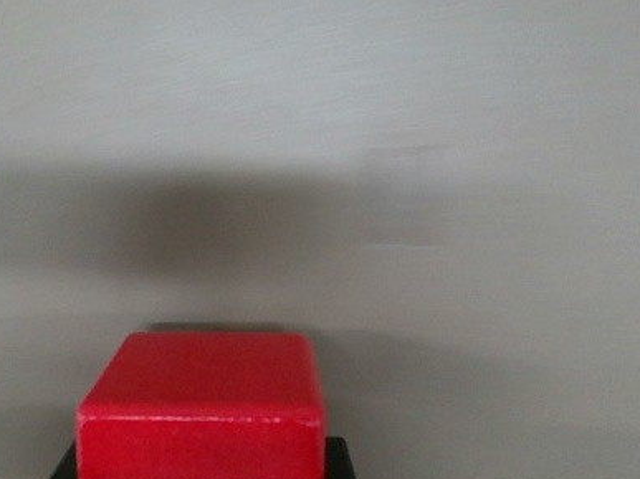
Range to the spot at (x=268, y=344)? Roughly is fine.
16 centimetres

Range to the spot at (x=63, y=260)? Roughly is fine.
17 centimetres

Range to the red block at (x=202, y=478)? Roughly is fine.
12 centimetres

